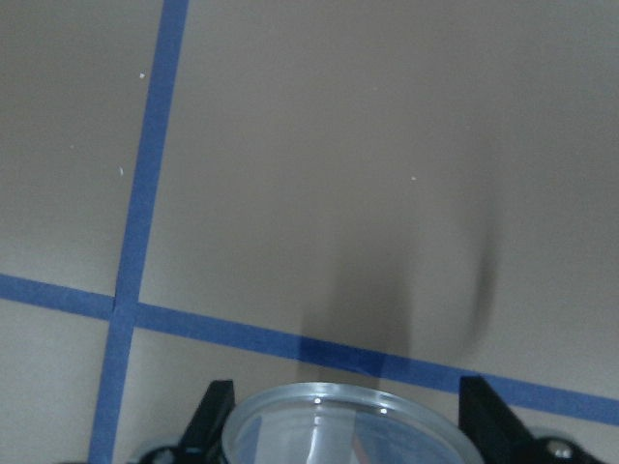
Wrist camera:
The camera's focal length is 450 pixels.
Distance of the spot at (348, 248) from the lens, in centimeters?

That's 17.6 cm.

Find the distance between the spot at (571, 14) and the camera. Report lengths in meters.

Around 0.171 m.

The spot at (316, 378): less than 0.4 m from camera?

yes

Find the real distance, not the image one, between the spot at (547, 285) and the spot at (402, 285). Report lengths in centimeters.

Roughly 5.5 cm.

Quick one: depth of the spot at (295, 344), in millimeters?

Approximately 178 mm.

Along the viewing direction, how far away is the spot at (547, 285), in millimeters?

I'd say 172 mm.

